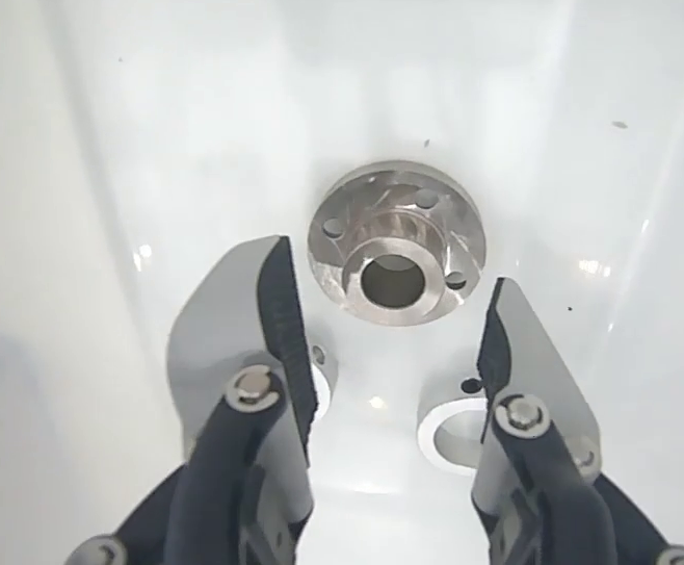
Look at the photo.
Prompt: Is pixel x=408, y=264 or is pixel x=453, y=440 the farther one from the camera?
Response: Pixel x=453, y=440.

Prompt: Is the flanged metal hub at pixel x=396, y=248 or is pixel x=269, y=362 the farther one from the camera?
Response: The flanged metal hub at pixel x=396, y=248.

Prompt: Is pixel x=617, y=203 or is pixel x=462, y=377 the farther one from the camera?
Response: Pixel x=462, y=377.

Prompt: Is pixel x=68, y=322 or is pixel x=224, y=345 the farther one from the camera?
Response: Pixel x=68, y=322.

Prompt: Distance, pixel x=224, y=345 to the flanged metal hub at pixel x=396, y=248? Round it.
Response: 6 cm.

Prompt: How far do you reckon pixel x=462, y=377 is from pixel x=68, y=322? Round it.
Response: 16 cm.

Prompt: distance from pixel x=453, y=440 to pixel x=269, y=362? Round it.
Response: 13 cm.

